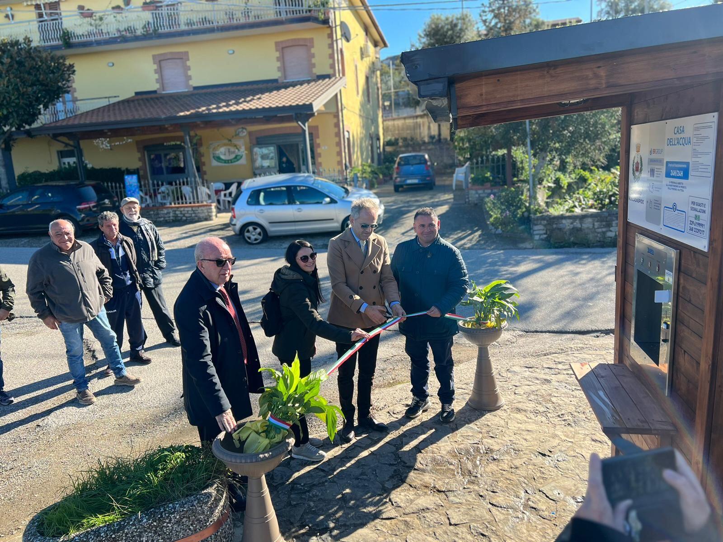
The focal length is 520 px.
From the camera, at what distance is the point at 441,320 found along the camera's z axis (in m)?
4.29

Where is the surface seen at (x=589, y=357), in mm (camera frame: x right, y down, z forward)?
(2424, 925, 5547)

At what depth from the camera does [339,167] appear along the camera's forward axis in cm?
2045

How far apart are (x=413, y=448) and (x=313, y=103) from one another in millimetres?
13725

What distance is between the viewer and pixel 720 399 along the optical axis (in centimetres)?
249

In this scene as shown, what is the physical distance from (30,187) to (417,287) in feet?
47.7

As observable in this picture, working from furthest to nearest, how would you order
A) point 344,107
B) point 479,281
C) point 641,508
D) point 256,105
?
1. point 344,107
2. point 256,105
3. point 479,281
4. point 641,508

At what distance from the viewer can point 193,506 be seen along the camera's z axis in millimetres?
2818

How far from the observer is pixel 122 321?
19.3ft

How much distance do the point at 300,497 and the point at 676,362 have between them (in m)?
2.51

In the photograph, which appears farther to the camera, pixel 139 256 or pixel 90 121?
pixel 90 121

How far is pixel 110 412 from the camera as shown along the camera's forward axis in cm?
499

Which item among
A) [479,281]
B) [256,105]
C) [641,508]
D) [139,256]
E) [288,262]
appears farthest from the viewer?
[256,105]

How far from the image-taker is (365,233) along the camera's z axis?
4.09 m

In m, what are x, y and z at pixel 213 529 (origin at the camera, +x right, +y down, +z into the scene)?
(-0.81, 1.43, 2.88)

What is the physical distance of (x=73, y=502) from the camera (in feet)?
9.16

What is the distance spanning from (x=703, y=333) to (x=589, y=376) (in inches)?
46.9

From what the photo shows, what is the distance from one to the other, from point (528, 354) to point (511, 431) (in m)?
1.76

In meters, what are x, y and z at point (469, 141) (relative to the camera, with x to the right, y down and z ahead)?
(3.35, -4.02, 16.12)

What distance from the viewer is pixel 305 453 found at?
4008mm

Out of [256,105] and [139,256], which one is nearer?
[139,256]

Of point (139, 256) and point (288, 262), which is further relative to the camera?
point (139, 256)

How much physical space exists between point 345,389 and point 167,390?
2171 millimetres
